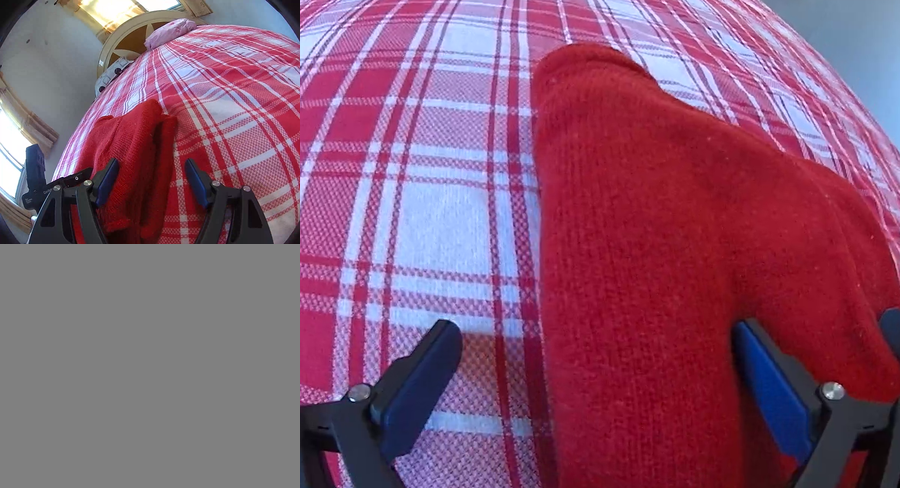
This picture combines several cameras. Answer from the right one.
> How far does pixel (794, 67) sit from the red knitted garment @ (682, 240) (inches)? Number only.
21.1
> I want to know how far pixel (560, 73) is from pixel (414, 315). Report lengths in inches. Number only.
4.9
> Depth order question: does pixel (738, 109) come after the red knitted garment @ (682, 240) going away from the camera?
yes
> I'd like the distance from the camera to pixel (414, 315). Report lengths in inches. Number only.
4.3
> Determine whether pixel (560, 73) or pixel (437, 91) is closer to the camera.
pixel (560, 73)
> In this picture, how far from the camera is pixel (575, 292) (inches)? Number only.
3.7
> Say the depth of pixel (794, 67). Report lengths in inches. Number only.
16.7
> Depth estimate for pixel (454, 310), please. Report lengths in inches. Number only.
4.5
